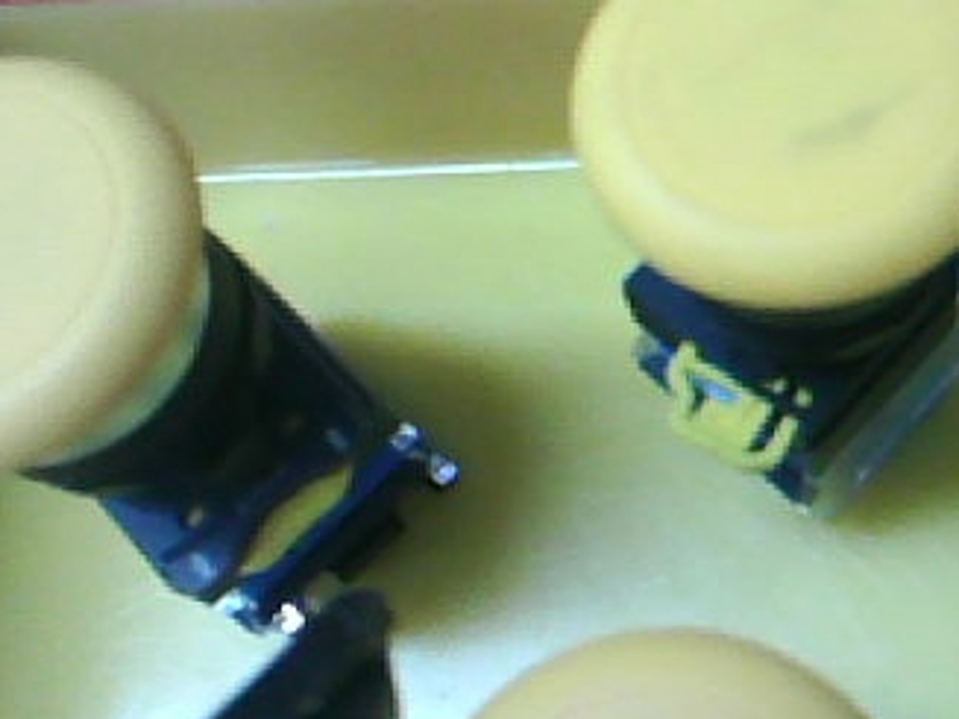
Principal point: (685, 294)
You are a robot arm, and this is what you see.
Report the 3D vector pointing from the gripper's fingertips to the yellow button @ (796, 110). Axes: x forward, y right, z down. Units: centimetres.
(0.3, 0.6, -4.7)
